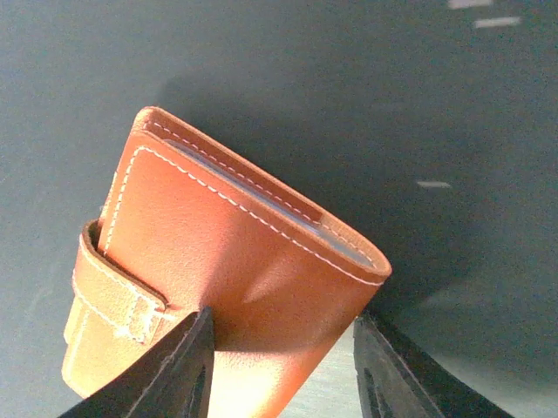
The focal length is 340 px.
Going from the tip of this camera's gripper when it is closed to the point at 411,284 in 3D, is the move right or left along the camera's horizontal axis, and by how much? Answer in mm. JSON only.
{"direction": "right", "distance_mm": 33}

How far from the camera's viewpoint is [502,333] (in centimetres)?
8.5

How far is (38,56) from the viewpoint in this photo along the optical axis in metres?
0.118

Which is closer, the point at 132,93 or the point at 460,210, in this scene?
the point at 460,210

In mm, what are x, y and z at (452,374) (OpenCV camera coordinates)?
(48, 45, 92)

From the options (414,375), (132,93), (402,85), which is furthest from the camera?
(132,93)

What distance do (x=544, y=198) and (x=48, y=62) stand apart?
15.3 centimetres

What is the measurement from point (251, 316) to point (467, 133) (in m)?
0.069

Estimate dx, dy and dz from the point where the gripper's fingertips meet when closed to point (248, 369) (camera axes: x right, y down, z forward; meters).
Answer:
(-0.011, 0.012, 0.001)

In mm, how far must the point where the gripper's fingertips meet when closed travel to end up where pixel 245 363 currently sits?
15

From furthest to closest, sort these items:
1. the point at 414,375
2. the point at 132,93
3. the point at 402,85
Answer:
the point at 132,93 → the point at 402,85 → the point at 414,375

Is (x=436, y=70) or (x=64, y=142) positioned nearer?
(x=436, y=70)

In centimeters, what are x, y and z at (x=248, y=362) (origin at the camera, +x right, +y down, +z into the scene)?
(-0.7, 4.3, 9.5)

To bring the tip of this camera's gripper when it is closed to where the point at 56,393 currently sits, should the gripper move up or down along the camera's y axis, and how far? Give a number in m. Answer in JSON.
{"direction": "down", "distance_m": 0.057}

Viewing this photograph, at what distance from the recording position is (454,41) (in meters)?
0.074

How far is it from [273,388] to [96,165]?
0.095m

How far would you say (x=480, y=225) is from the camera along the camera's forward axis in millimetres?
81

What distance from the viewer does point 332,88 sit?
8.5cm

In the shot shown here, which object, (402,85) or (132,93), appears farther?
(132,93)

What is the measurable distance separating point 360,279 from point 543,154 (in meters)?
0.048

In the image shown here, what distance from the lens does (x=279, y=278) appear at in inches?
3.40

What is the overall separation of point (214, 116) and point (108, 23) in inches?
1.83

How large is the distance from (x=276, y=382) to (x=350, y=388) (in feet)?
0.084

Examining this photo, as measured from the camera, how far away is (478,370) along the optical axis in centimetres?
8.9

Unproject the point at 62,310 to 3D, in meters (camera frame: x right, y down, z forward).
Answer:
(-0.093, 0.044, 0.148)

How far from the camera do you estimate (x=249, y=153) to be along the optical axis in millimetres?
98

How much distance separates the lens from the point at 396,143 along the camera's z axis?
0.273 ft
